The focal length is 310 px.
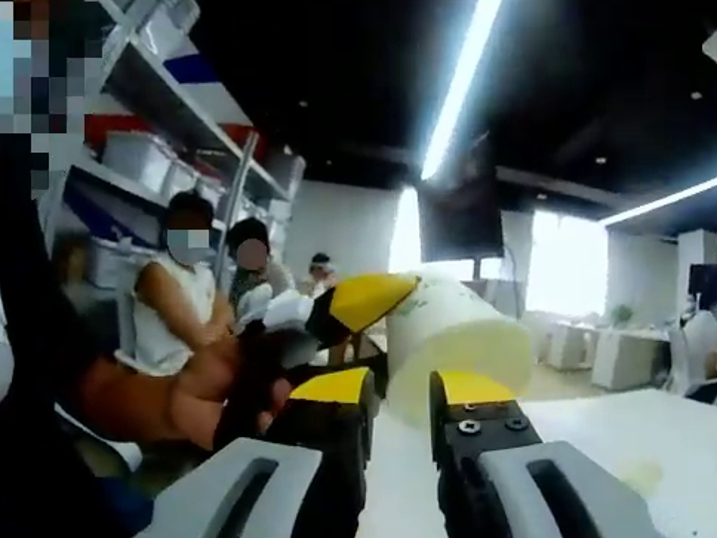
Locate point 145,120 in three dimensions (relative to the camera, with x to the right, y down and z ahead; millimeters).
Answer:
(-1531, -945, 1641)

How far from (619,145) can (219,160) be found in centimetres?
403.4

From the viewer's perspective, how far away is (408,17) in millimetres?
1589

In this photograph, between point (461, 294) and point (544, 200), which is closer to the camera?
point (461, 294)

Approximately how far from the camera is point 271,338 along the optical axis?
0.182m

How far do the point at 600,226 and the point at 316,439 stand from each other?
633.7 centimetres

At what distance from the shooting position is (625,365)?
2.601 metres

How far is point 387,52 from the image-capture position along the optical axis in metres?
2.019

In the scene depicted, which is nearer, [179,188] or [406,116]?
[179,188]

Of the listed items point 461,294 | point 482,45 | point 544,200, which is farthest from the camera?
point 544,200

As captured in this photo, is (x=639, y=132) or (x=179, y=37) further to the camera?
(x=639, y=132)

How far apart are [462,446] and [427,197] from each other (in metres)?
1.238

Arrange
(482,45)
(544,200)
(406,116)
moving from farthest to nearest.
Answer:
1. (544,200)
2. (406,116)
3. (482,45)

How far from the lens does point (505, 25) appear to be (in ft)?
4.787

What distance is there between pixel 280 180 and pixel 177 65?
1.792 m

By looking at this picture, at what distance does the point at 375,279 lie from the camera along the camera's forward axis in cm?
16.4

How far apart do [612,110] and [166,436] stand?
3301 mm

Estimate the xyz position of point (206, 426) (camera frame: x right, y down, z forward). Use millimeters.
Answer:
(-110, 113, 184)

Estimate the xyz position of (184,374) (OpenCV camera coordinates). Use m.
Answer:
(-0.132, 0.082, 0.202)

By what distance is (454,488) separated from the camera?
5.6 cm

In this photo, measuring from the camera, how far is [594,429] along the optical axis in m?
0.524

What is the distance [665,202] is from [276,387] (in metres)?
4.978

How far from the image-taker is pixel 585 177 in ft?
11.004
